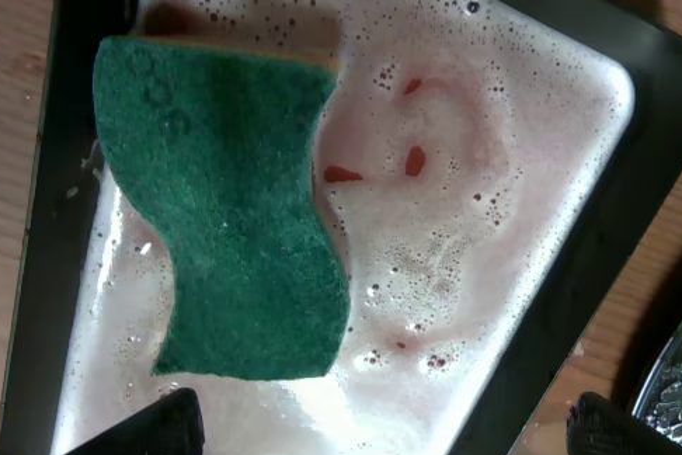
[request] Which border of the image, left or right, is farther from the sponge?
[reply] right
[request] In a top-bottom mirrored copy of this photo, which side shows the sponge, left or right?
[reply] left
